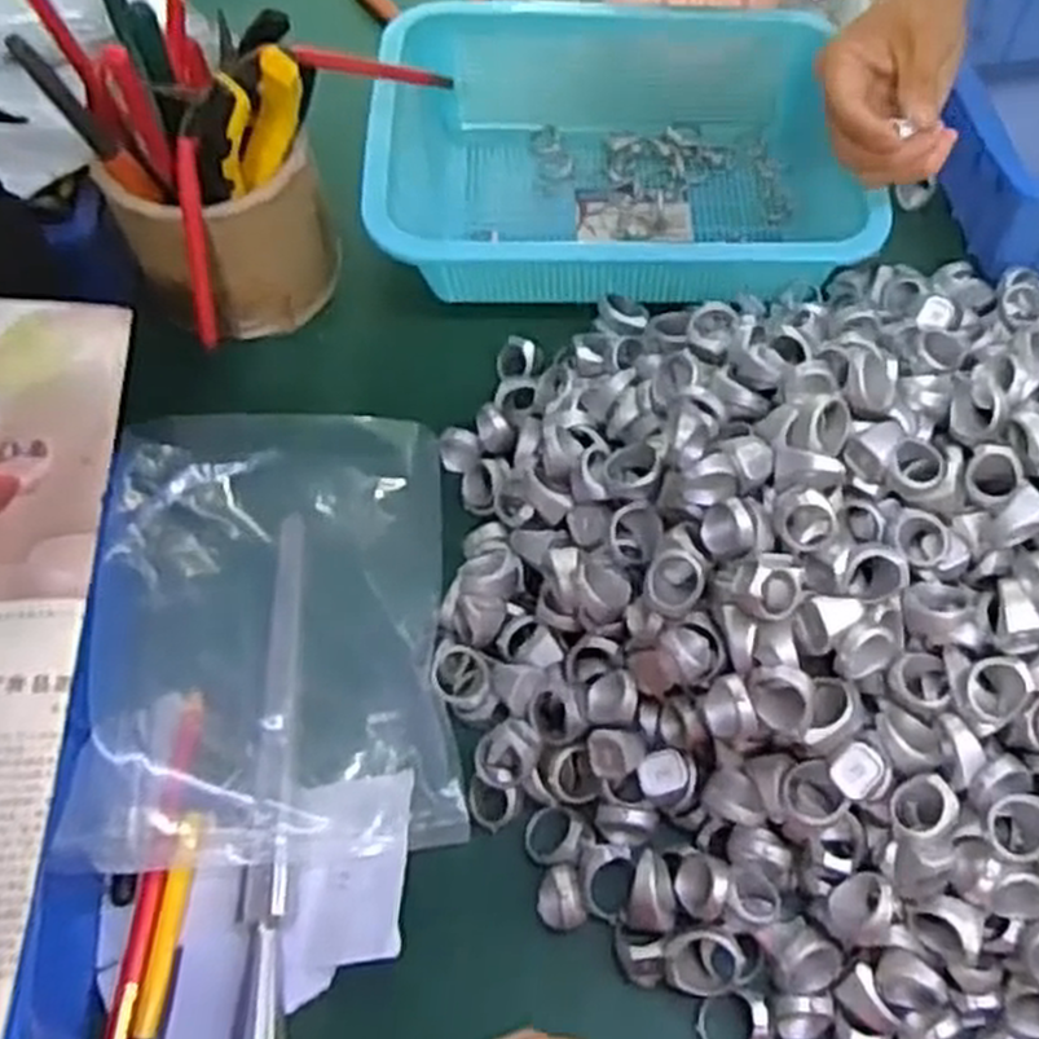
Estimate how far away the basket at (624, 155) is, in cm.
58.4
